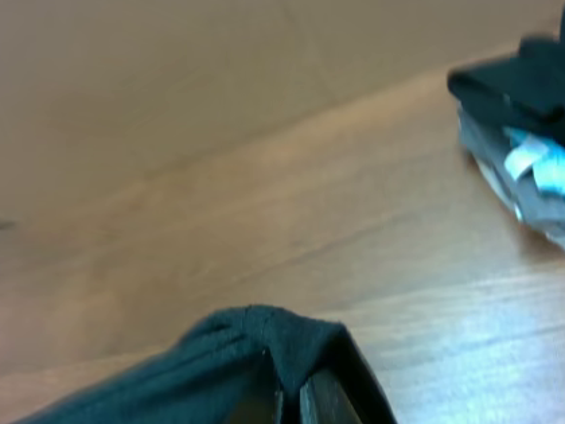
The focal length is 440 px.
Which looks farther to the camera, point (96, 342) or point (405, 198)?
point (96, 342)

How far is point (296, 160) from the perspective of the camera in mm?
763

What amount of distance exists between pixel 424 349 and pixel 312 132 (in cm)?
41.7

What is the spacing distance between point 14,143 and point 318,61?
22.61 inches

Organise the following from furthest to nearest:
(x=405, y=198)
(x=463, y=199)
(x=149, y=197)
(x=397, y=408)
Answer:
(x=149, y=197)
(x=405, y=198)
(x=463, y=199)
(x=397, y=408)

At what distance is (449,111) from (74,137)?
0.658m

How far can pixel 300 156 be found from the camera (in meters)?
0.763

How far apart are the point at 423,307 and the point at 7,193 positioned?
2.893ft

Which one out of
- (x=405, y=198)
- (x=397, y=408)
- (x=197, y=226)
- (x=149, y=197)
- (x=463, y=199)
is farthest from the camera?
(x=149, y=197)

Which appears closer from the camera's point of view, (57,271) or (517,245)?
(517,245)

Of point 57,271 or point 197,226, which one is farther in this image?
point 57,271

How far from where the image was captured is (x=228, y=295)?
0.687 meters

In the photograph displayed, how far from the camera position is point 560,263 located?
0.499m

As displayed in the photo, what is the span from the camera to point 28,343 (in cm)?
83.9

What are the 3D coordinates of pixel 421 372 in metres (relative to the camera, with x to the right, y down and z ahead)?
(0.164, 0.188, 0.508)

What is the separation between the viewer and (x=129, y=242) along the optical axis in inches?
33.60

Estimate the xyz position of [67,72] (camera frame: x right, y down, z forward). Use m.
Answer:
(-0.331, -0.217, 0.677)

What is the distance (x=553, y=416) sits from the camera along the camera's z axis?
433 mm

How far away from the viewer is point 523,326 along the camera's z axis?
483 mm

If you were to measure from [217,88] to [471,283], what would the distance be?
0.493 metres

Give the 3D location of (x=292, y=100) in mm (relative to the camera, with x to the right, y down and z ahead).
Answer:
(18, -197, 769)

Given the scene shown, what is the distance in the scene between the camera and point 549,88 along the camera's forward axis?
0.449 m

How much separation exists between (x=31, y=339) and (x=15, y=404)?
0.381 ft
